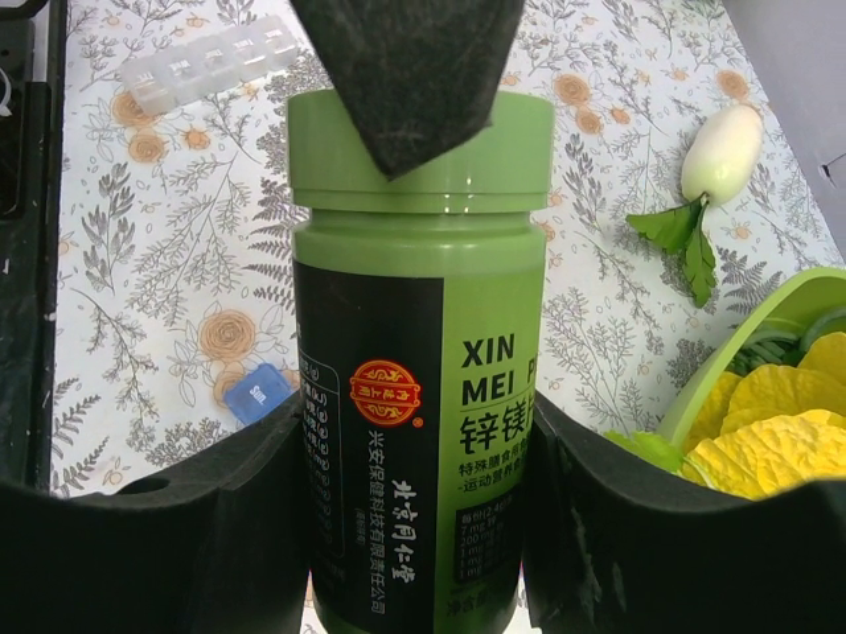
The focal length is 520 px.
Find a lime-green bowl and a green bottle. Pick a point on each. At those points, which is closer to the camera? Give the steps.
Lime-green bowl: at (814, 291), depth ≈ 40.8 cm
Green bottle: at (418, 267), depth ≈ 8.0 cm
Depths: 8.0 < 40.8
Closer: green bottle
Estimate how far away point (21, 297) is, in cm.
36.2
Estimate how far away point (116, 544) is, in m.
0.05
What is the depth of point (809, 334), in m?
0.42
